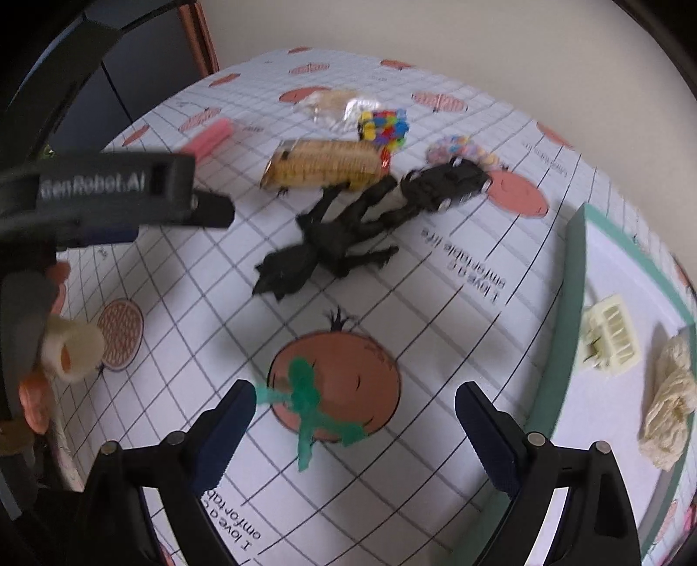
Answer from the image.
Prompt: Point x=396, y=167 — depth?
Response: ~202mm

Prompt: Point x=455, y=441 — depth?
Response: ~123mm

Prompt: Point x=250, y=177 — depth?
Response: ~205mm

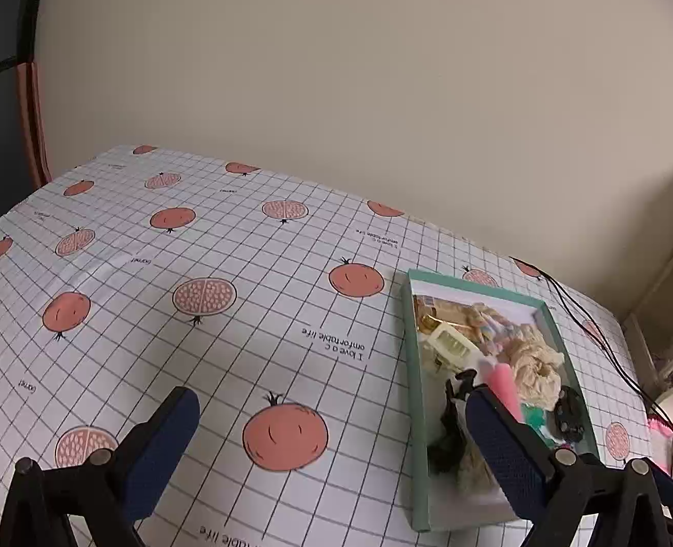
Prompt: Point x=406, y=203 — depth?
Response: ~596mm

Prompt: Point x=173, y=502 — depth?
Response: ~167mm

Prompt: Point x=325, y=164 — depth?
Response: ~604mm

